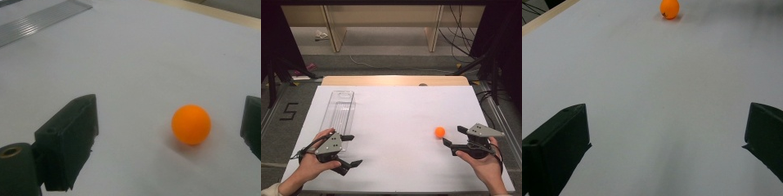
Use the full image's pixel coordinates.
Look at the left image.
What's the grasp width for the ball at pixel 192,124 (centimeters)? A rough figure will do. 4 centimeters
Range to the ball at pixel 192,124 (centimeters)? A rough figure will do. 19 centimeters
